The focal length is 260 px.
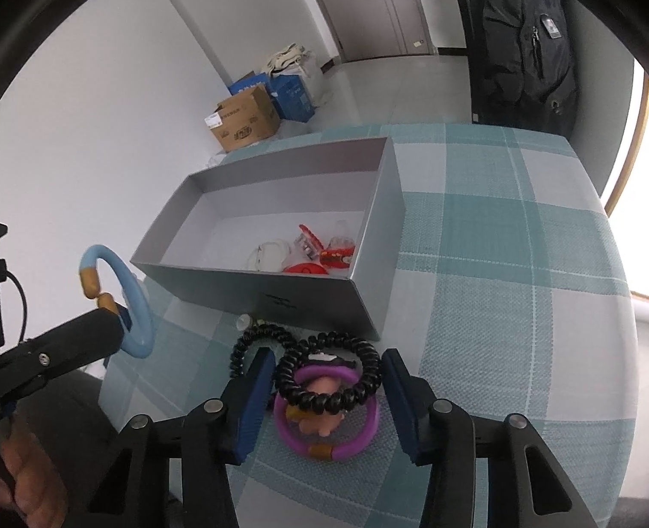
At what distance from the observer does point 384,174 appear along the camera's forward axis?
0.119m

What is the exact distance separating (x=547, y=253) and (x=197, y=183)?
28.1cm

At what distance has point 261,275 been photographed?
4.16 inches

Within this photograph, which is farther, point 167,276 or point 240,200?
point 240,200

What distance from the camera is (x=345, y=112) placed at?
4.075 feet

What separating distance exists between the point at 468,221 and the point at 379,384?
0.122m

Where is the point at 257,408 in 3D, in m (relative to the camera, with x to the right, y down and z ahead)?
(-0.024, 0.050, 0.081)

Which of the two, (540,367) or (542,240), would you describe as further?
(542,240)

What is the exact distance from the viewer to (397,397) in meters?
0.084

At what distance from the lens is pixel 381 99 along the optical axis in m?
1.230

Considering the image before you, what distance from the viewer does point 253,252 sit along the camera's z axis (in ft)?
0.680

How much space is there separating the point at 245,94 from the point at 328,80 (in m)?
1.107

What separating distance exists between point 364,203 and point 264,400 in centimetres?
14.3

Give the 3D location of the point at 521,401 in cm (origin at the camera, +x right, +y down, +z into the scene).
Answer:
(9.6, 6.4, 8.8)

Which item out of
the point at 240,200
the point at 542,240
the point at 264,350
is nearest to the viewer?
the point at 264,350

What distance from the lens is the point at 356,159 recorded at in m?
0.154

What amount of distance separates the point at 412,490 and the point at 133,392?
235 mm

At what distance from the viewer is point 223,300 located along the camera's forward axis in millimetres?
160

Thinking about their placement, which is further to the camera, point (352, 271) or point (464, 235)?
point (464, 235)

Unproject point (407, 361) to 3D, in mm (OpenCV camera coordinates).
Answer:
(43, 49, 124)

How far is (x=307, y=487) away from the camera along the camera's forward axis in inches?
3.93

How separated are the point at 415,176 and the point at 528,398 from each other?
0.577 feet

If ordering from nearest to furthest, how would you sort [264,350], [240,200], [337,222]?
[264,350] → [337,222] → [240,200]
